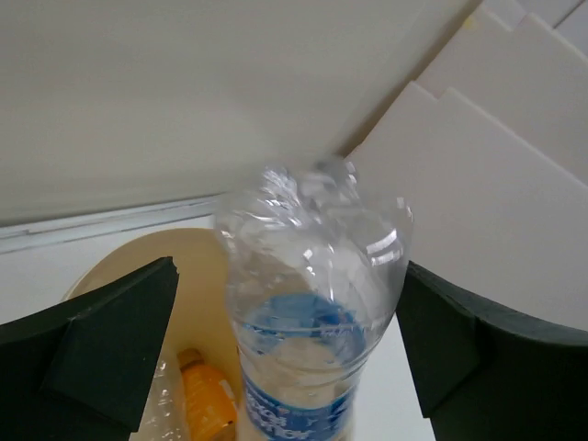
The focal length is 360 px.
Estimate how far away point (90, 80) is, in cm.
39.2
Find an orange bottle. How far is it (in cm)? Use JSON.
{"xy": [211, 409], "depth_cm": 39.7}
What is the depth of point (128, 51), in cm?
39.0
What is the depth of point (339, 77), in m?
0.653
